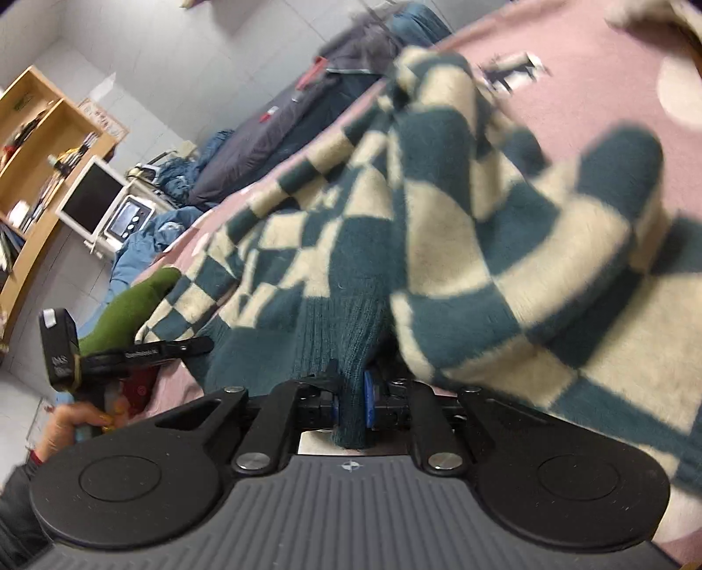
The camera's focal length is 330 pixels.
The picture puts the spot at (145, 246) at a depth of 87.2 centimeters.
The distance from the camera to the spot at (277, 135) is 105.3 centimeters.
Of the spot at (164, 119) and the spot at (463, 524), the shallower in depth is the spot at (463, 524).
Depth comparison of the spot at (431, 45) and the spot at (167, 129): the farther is the spot at (167, 129).
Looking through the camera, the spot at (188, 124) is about 199.9 centimeters away.
